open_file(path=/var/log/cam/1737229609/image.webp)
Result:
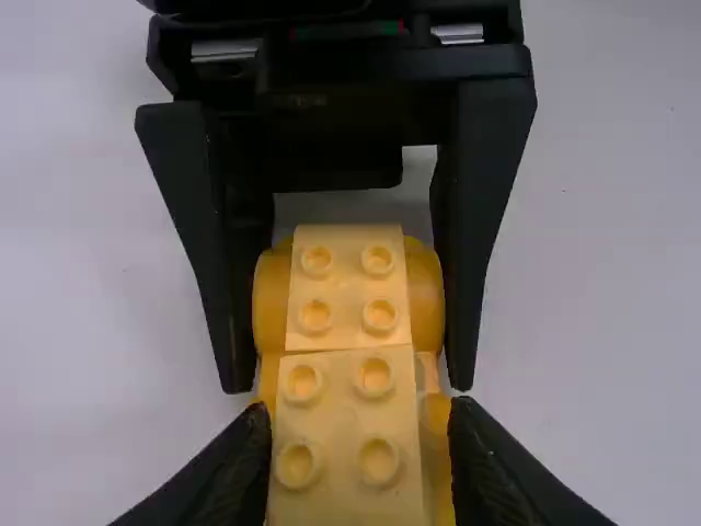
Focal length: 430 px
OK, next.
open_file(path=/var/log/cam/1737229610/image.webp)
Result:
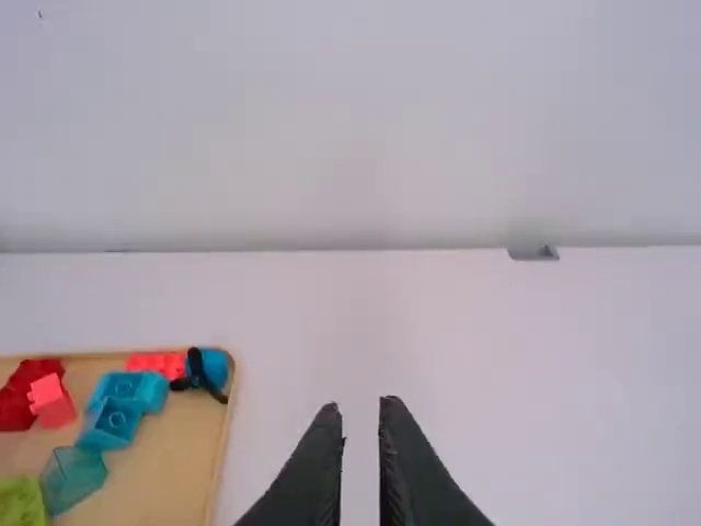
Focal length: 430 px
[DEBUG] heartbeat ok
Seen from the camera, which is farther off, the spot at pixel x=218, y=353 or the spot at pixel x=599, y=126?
the spot at pixel x=599, y=126
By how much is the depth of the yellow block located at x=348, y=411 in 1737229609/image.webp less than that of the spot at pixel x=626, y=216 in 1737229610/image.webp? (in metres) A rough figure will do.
0.50m
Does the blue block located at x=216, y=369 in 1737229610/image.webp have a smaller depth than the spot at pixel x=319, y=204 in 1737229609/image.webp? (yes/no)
no
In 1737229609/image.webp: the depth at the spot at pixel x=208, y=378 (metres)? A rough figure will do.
0.14m
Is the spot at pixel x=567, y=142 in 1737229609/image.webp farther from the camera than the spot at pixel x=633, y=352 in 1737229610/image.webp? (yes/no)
no
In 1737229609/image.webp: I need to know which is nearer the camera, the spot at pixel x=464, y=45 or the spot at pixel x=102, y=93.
the spot at pixel x=464, y=45
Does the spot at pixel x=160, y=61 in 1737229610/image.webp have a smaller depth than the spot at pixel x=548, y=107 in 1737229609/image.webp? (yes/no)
no
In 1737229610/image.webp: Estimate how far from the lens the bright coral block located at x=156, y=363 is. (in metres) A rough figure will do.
0.40m
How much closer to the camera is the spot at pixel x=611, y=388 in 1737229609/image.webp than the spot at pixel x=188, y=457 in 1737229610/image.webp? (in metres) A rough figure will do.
0.20m
